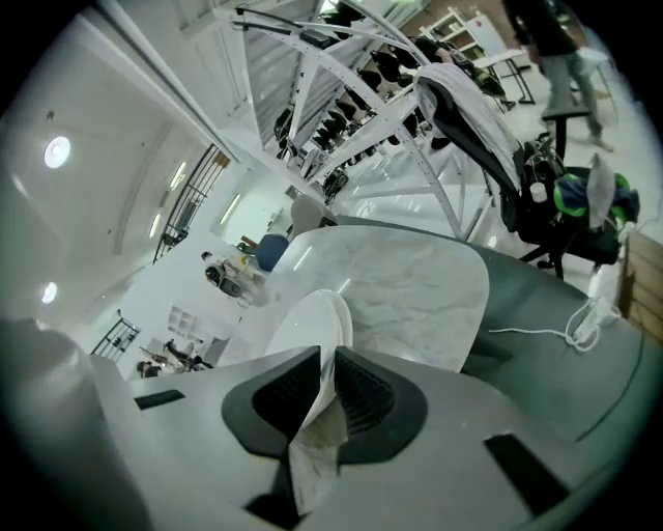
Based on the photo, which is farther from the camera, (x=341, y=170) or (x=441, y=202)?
(x=341, y=170)

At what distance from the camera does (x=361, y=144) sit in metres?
0.716

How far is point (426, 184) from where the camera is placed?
0.684 meters

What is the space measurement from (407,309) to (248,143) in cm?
286.6

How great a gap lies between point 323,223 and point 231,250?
3141 millimetres

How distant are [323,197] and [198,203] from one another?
14.491 feet

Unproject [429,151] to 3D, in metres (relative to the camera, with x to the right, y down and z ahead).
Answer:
(0.680, -0.782, 0.780)

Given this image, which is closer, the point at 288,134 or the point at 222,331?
the point at 288,134

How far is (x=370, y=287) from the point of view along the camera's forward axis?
0.504ft

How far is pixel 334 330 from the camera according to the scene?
0.144 m

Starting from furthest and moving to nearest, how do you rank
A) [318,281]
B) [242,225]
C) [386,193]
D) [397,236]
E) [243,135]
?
[242,225], [243,135], [386,193], [318,281], [397,236]

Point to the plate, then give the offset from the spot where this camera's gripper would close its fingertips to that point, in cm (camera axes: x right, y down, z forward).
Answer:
(310, 315), offset (-1.4, 0.4, 8.2)

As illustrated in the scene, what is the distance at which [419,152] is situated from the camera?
533mm

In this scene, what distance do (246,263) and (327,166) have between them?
8.880ft

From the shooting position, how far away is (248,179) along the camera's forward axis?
4672mm

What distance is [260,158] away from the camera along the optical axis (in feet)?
6.530

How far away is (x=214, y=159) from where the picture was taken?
3648 mm

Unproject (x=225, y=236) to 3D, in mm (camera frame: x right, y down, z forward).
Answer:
(-3631, -1176, 4964)
